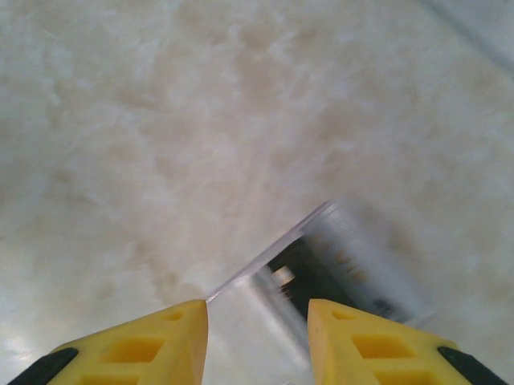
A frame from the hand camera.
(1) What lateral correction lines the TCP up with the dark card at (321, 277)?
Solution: Right 4.3 centimetres.
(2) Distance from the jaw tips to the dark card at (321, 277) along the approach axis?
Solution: 9.6 centimetres.
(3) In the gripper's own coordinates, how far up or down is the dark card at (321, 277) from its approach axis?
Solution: Down 6.7 centimetres.
